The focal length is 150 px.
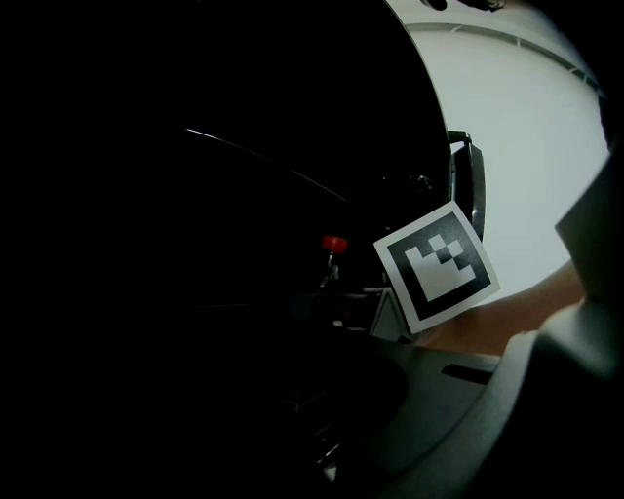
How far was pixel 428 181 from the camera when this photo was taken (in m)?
0.180
